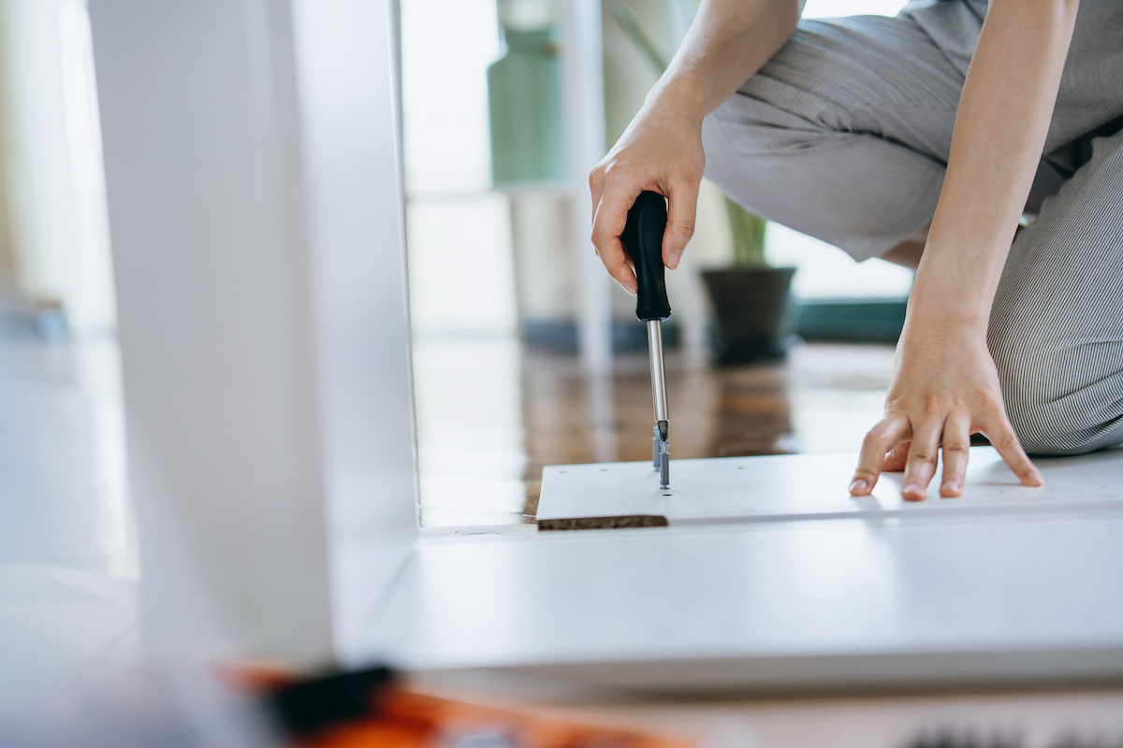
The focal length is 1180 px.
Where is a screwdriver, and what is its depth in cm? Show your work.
Location: (651, 309)
Edges: (645, 191), (664, 487)
Size in pixels = sqrt((664 - 645)^2 + (487 - 191)^2) = 297 px
Physical size ≈ 21.6 cm
Distance from the camera = focal length * physical size / size in pixels = 1180 * 21.6 / 297 = 85.8 cm
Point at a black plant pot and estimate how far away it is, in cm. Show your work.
Location: (751, 313)
Edges: (749, 363), (751, 268)
Size in pixels = sqrt((751 - 749)^2 + (363 - 268)^2) = 95 px
Physical size ≈ 17.9 cm
Distance from the camera = focal length * physical size / size in pixels = 1180 * 17.9 / 95 = 222.3 cm
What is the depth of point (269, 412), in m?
0.656
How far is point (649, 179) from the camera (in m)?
0.896
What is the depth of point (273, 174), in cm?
65.1
